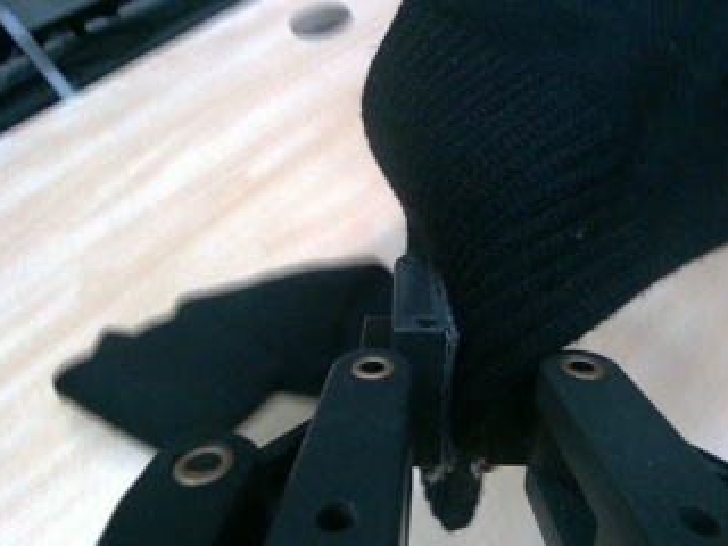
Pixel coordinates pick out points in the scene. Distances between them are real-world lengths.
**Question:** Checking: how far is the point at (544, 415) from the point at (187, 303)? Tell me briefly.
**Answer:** It's about 204 millimeters.

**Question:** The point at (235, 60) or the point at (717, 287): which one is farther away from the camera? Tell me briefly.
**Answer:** Probably the point at (235, 60).

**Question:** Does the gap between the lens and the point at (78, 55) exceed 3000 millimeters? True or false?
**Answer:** false

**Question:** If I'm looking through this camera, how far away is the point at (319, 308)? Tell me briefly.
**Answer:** I'd estimate 226 millimeters.

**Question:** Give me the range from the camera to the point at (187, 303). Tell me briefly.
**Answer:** Around 242 millimeters.

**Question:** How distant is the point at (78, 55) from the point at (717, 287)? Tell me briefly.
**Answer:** 1999 millimeters or so.

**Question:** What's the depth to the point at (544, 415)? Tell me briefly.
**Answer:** 71 millimeters.

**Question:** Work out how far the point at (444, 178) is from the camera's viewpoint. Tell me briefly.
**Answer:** It's 88 millimeters away.

